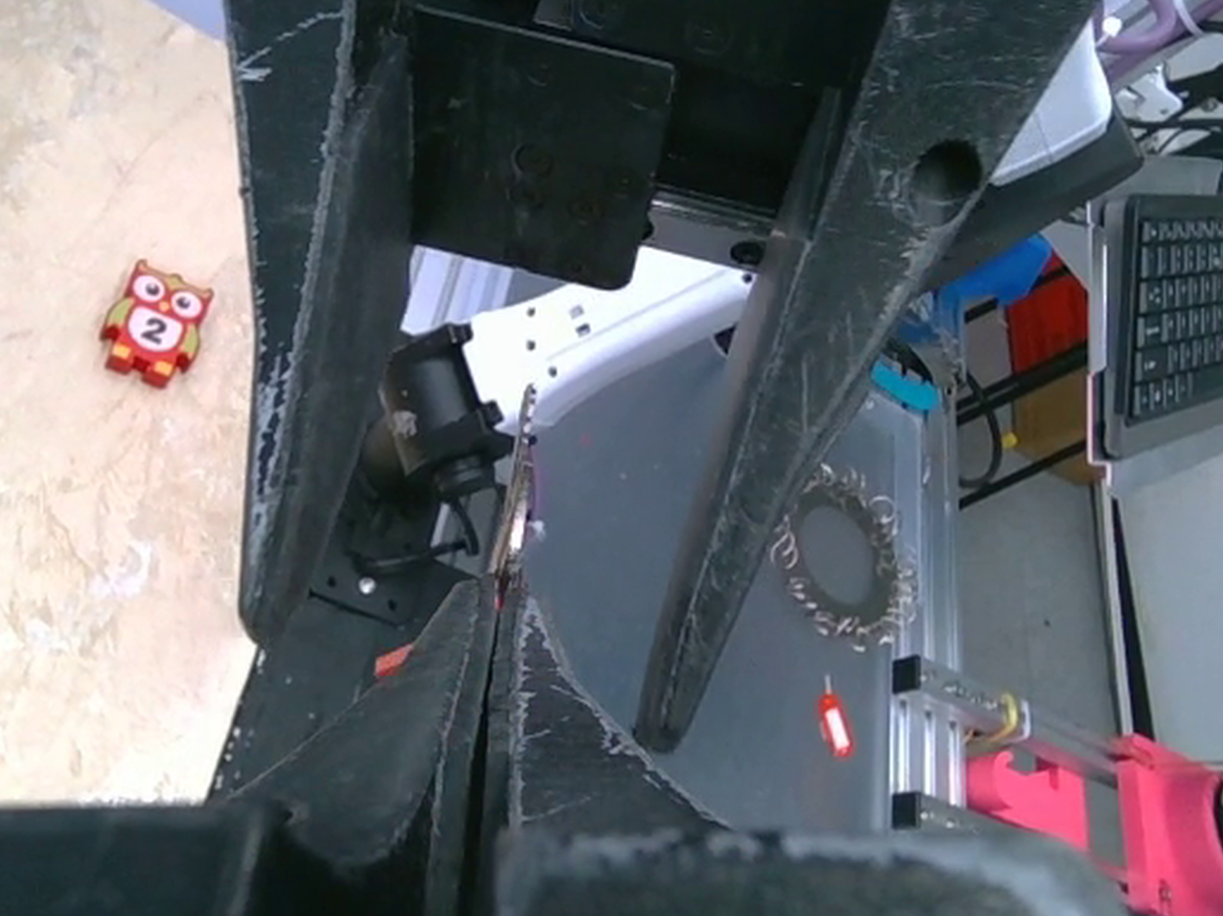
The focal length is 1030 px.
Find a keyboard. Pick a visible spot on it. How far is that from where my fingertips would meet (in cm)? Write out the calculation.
Where the fingertips would meet: at (498, 605), depth ≈ 14.8 cm
Keyboard: at (1221, 251), depth ≈ 63.7 cm
Ahead = object depth - fingertip depth = 63.7 - 14.8 = 48.9 cm
Right of the fingertips ≈ 42.8 cm
Down from the fingertips ≈ -14.1 cm
Total distance = √(ahead² + right² + down²) = √(48.9² + 42.8² + (-14.1)²) = 66.5 cm
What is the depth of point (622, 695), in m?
0.704
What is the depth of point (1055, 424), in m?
2.170
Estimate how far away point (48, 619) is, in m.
0.535
